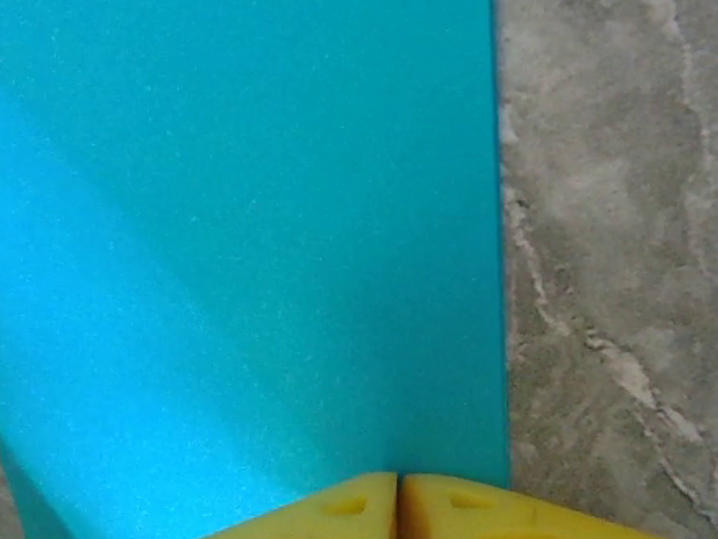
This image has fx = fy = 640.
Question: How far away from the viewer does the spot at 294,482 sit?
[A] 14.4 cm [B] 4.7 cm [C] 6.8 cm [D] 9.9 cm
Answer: D

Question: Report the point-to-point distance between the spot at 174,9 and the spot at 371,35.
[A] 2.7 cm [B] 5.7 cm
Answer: A

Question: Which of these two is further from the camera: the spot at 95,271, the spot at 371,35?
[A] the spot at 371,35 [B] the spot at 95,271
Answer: B

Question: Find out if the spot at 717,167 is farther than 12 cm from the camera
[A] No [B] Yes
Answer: A

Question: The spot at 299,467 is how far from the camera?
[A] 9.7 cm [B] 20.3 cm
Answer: A

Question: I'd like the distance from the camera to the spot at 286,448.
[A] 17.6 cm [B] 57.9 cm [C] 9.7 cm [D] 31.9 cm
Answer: C

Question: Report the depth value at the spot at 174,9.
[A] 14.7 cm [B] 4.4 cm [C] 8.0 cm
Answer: C

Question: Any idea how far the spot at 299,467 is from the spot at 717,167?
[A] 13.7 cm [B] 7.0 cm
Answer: B

